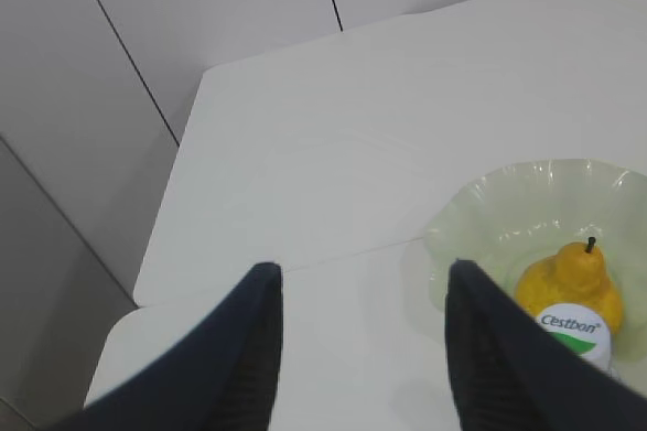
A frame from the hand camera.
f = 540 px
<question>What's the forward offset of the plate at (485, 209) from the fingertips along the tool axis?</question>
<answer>0.358 m</answer>
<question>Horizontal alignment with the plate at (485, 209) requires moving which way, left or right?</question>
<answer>right</answer>
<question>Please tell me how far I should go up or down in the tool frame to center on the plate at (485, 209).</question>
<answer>down by 0.156 m</answer>
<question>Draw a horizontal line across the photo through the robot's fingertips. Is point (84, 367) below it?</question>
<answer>yes</answer>
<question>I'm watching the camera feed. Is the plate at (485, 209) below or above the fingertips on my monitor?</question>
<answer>above</answer>
